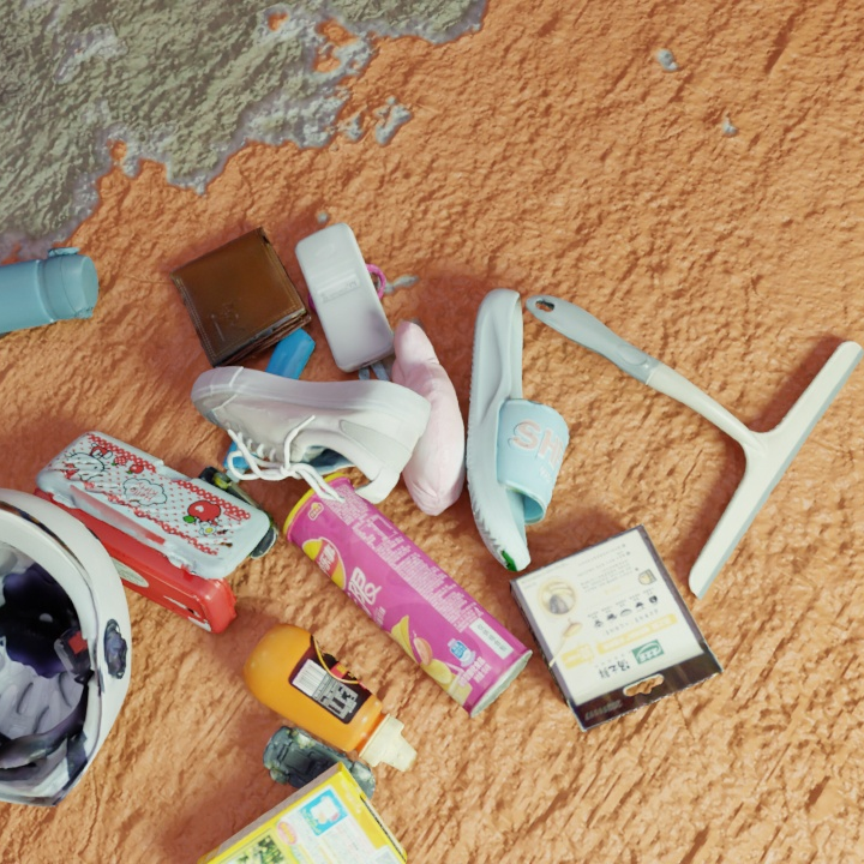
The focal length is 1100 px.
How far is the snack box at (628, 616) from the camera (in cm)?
84.0
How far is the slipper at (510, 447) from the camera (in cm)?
88.1
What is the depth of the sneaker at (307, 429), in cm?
87.4
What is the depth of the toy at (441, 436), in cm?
89.2
